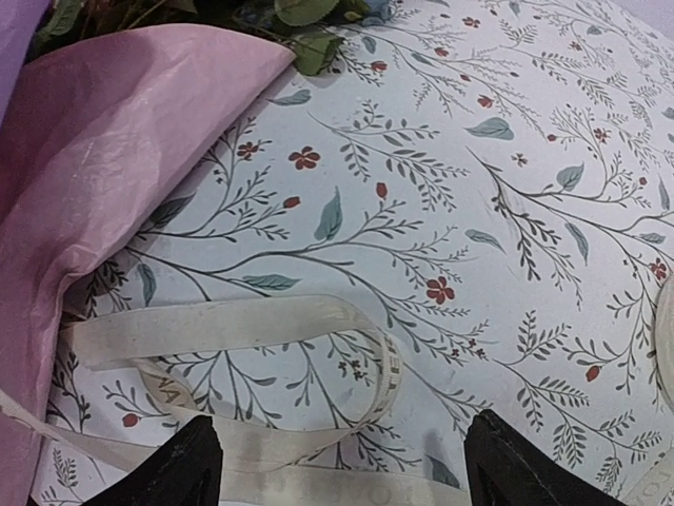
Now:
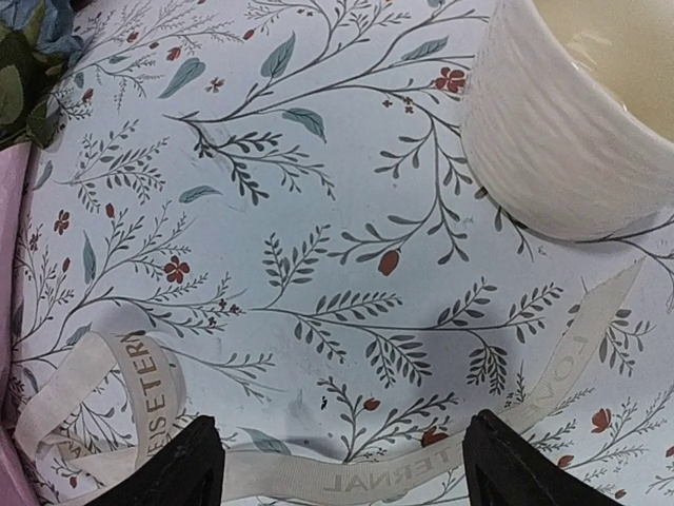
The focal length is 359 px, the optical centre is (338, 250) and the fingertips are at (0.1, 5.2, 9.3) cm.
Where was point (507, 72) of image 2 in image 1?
out of view
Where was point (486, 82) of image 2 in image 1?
out of view
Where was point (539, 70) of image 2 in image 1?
out of view
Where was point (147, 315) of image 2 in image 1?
[387, 313]
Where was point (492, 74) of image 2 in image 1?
out of view
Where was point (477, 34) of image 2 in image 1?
out of view
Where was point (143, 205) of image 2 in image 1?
[426, 211]
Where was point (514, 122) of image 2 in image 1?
out of view
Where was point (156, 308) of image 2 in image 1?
[401, 311]
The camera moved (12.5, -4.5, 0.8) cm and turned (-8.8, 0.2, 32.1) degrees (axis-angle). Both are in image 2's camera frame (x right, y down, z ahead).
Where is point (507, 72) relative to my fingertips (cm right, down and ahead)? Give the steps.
Same point in image 1: out of view, so can't triangulate
Estimated depth ~ 8.9 cm
Right of the camera ~ 5.0 cm
Down from the camera ~ -5.3 cm
From the fingertips = (right, down, depth) - fingertips = (5.0, -5.3, 8.9) - (0.1, 5.2, 9.3) = (4.9, -10.5, -0.4) cm
Between the fingers? no
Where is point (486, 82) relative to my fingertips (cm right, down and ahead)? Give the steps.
Same point in image 1: out of view, so can't triangulate
Estimated depth ~ 10.7 cm
Right of the camera ~ 5.1 cm
Down from the camera ~ -5.7 cm
From the fingertips = (right, down, depth) - fingertips = (5.1, -5.7, 10.7) - (0.1, 5.2, 9.3) = (5.0, -10.9, 1.4) cm
Between the fingers? no
